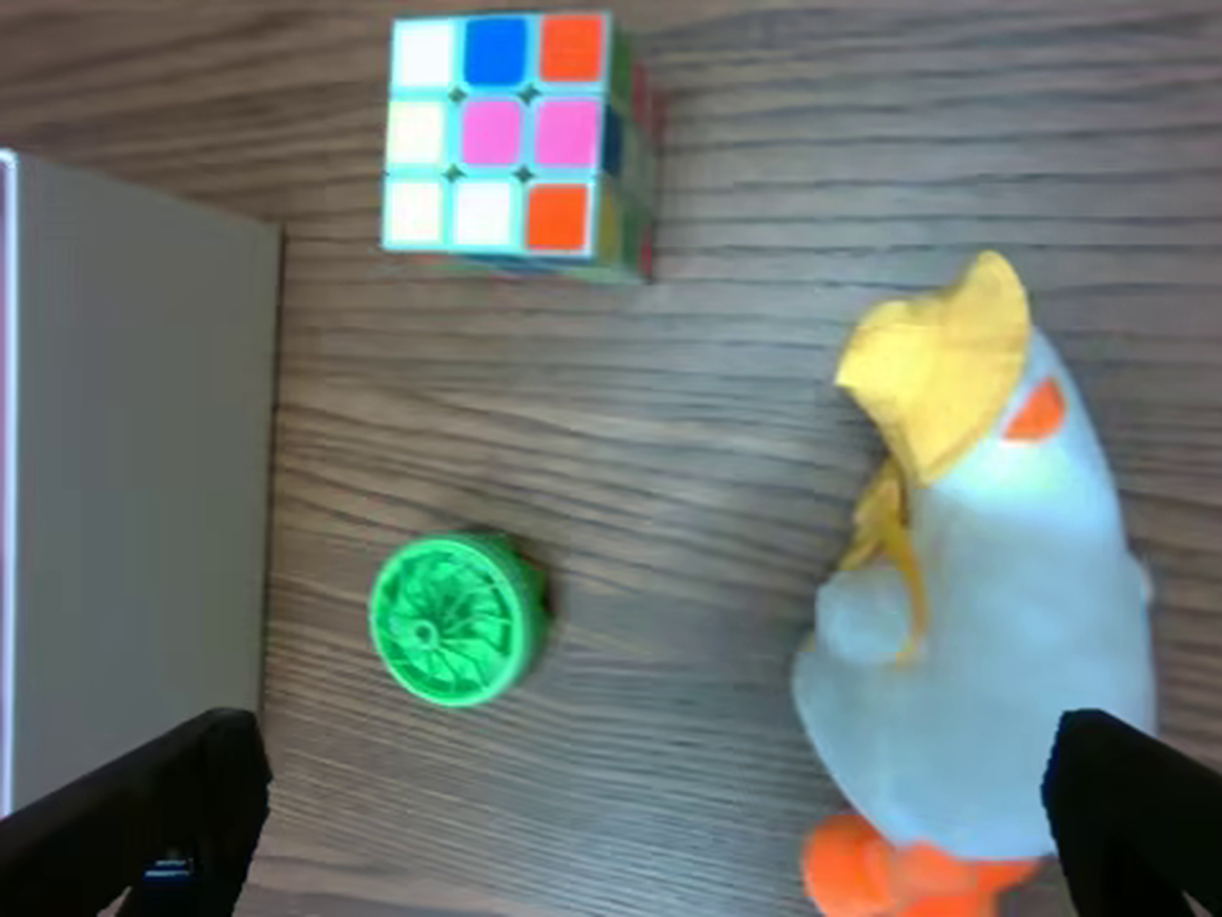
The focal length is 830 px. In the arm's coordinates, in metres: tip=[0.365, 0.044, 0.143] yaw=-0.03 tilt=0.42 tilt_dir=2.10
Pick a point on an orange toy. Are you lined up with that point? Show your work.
Orange toy: pixel (869, 880)
Spot straight below the gripper: (768, 538)
Gap right in the image: about 0.029 m
Gap up in the image: about -0.070 m
Image right, in the arm's axes = (cos(yaw), sin(yaw)) = (cos(-0.03), sin(-0.03)) = (1.000, -0.030)
Image up, in the arm's axes = (-sin(yaw), cos(yaw)) = (0.030, 1.000)
Move = gap right * image right + gap up * image up = 0.029 * (1.000, -0.030) + (-0.070) * (0.030, 1.000) = (0.027, -0.071) m
Goal = tip + move = (0.365, 0.044) + (0.027, -0.071) = (0.392, -0.027) m
Length of the move = sqrt(0.027^2 + (-0.071)^2) = 0.076 m
Lined up (within 0.02 m)? 0.076 >= 0.02, so no
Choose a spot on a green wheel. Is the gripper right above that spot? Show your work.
Green wheel: pixel (456, 620)
Spot straight below the gripper: (768, 538)
Gap right in the image: about -0.087 m
Gap up in the image: about -0.024 m
Image right, in the arm's axes = (cos(yaw), sin(yaw)) = (cos(-0.03), sin(-0.03)) = (1.000, -0.030)
Image up, in the arm's axes = (-sin(yaw), cos(yaw)) = (0.030, 1.000)
Move = gap right * image right + gap up * image up = -0.087 * (1.000, -0.030) + (-0.024) * (0.030, 1.000) = (-0.088, -0.021) m
Goal = tip + move = (0.365, 0.044) + (-0.088, -0.021) = (0.277, 0.023) m
Length of the move = sqrt((-0.088)^2 + (-0.021)^2) = 0.090 m
Lined up (within 0.02 m)? 0.090 >= 0.02, so no
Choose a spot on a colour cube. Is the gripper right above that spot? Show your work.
Colour cube: pixel (525, 123)
Spot straight below the gripper: (768, 538)
Gap right in the image: about -0.052 m
Gap up in the image: about 0.105 m
Image right, in the arm's axes = (cos(yaw), sin(yaw)) = (cos(-0.03), sin(-0.03)) = (1.000, -0.030)
Image up, in the arm's axes = (-sin(yaw), cos(yaw)) = (0.030, 1.000)
Move = gap right * image right + gap up * image up = -0.052 * (1.000, -0.030) + 0.105 * (0.030, 1.000) = (-0.049, 0.107) m
Goal = tip + move = (0.365, 0.044) + (-0.049, 0.107) = (0.316, 0.151) m
Length of the move = sqrt((-0.049)^2 + 0.107^2) = 0.118 m
Lined up (within 0.02 m)? 0.118 >= 0.02, so no
